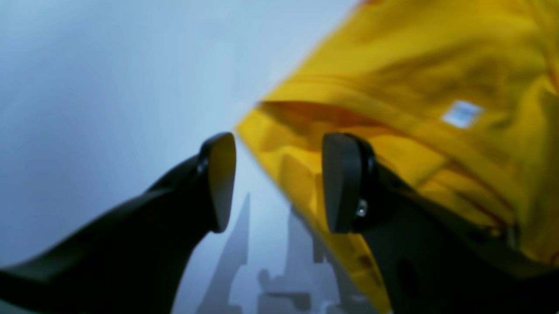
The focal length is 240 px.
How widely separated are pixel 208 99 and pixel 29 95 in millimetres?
205

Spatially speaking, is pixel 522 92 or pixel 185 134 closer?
pixel 522 92

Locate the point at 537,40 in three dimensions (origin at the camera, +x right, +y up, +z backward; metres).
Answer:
(0.150, 0.070, -0.137)

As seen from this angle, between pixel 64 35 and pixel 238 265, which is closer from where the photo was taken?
pixel 238 265

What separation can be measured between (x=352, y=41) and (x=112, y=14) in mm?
240

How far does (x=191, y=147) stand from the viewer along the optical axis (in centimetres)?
19.0

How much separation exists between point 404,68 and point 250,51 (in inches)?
4.63

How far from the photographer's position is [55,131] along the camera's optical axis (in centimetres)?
22.4

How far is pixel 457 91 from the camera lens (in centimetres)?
14.2

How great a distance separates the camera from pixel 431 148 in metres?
0.136

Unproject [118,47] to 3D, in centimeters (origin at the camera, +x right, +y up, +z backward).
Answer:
(-15.9, 10.7, -22.5)

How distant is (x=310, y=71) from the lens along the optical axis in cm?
15.9

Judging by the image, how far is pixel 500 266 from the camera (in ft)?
0.149

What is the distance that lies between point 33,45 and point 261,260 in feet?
1.097

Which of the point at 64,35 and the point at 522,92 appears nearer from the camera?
the point at 522,92

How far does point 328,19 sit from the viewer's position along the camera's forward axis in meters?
0.183

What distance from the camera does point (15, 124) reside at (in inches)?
9.27

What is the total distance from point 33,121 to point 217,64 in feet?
0.658

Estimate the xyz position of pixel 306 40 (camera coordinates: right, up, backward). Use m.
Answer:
(0.017, 0.093, -0.184)

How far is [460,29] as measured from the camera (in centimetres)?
14.3

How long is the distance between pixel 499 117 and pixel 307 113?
0.365 ft
